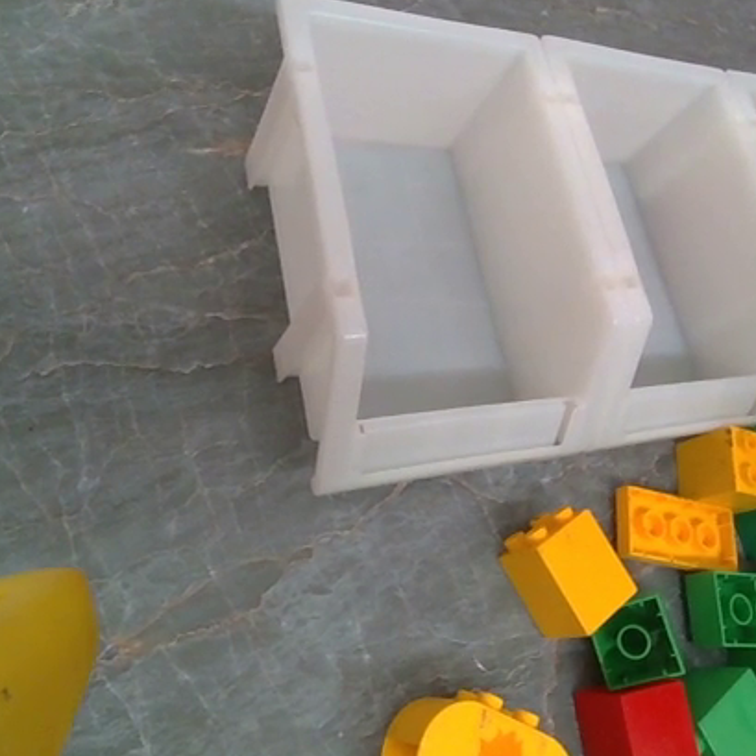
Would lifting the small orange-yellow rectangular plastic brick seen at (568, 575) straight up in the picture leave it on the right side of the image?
yes
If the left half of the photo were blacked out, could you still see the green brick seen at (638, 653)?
yes
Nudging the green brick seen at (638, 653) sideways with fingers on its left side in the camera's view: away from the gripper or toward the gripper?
away from the gripper
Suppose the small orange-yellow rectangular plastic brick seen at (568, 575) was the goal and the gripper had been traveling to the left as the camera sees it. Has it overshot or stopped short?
overshot
